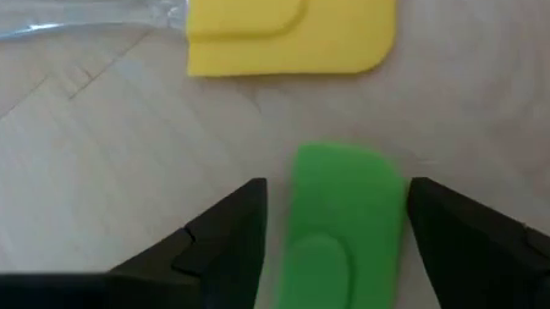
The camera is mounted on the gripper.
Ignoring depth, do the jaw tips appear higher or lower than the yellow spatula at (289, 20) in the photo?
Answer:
Lower
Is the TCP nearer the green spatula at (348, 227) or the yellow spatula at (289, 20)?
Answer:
The green spatula
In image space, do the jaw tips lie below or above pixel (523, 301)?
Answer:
Above
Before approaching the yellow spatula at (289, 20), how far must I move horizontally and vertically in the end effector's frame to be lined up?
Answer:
Left: 0.014 m and up: 0.044 m
